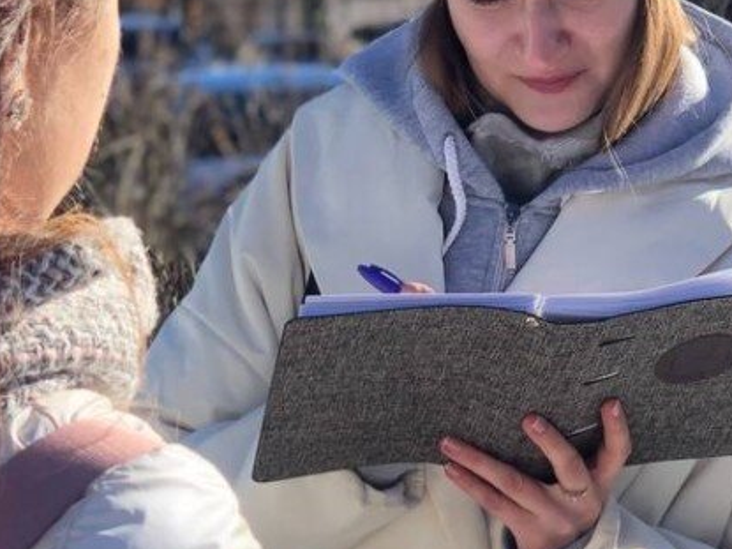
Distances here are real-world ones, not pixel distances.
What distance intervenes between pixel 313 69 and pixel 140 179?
8.39 feet

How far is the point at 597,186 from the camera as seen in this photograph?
7.31 ft

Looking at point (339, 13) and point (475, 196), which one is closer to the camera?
point (475, 196)

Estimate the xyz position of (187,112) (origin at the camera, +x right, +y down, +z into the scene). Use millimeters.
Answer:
(-666, -607, 7867)

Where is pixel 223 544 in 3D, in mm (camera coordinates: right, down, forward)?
(-82, 155, 1203)

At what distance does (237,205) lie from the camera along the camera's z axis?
2.43m

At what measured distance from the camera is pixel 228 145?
787 cm

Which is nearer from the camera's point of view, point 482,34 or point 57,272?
point 57,272

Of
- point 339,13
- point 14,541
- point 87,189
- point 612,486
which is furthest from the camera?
point 339,13

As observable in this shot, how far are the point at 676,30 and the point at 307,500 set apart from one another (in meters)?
0.68

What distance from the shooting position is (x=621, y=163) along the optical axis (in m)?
2.23

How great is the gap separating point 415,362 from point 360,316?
0.10m

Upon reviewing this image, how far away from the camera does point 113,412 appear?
1239 mm

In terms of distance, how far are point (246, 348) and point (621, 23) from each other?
56cm

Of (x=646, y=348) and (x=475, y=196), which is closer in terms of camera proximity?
(x=646, y=348)

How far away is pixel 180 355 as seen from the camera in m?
2.40

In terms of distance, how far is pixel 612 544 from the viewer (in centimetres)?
202

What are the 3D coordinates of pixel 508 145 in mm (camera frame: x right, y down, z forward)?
(160, -144, 2345)

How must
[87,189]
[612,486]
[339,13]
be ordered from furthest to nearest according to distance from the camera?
[339,13] → [612,486] → [87,189]

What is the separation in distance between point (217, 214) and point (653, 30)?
201 inches

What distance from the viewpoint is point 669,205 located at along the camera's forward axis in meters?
2.20

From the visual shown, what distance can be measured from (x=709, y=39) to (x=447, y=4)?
307 mm

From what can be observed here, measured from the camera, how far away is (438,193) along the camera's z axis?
2.30 m
